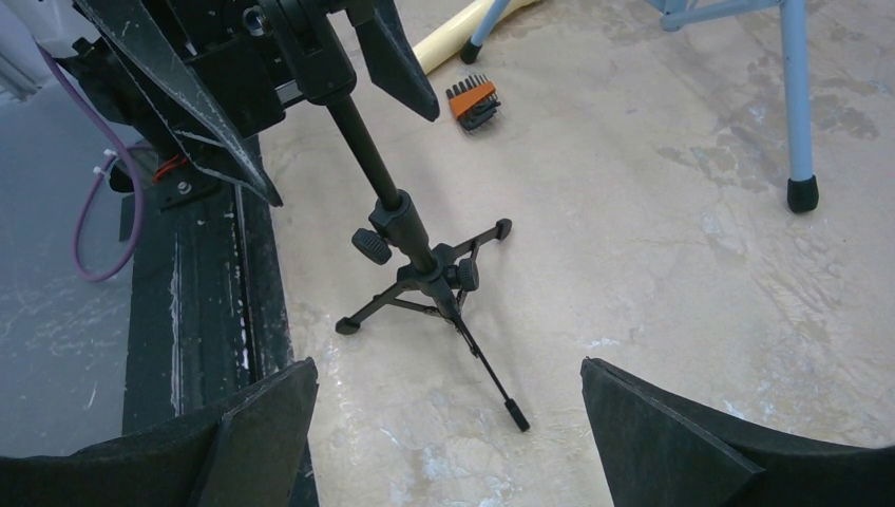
For alignment with the thin shaft at (343, 110), what lateral step should the arm take, in inches? Number only. Positive means left.
Answer: 1.6
how much to nudge the hand left or right for the small black microphone tripod
Give it in inches. Number only. Count left as positive.
Answer: 2.0
How far in the gripper's pointing direction does the small black microphone tripod lie beyond the fingertips, in inches? Number only.
Answer: 3.3
By how much should the gripper move forward to bring its tips level with the thin shaft at (343, 110), in inches? Number only.
Answer: 3.5
